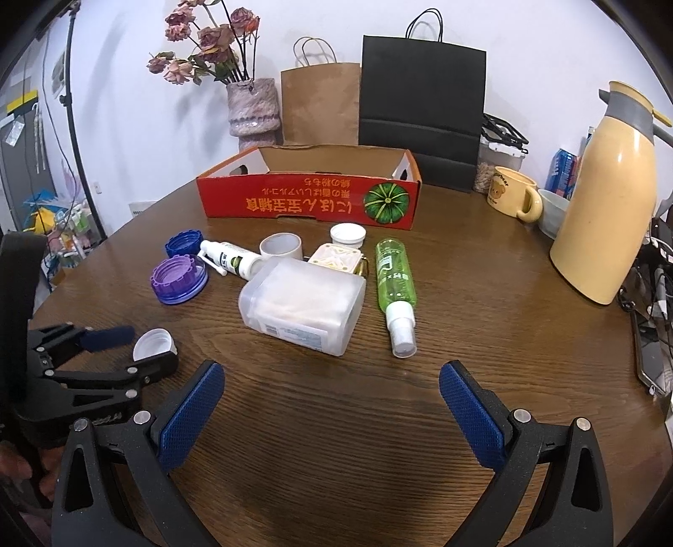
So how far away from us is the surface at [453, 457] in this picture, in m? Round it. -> I'd say 0.12 metres.
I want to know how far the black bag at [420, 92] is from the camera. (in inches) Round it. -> Around 15 inches.
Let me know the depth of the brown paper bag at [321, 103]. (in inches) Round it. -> 19 inches.
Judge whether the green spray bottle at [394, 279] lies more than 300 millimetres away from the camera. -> no
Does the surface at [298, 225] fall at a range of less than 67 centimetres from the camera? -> yes
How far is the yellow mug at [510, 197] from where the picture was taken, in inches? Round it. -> 15 inches, roughly.
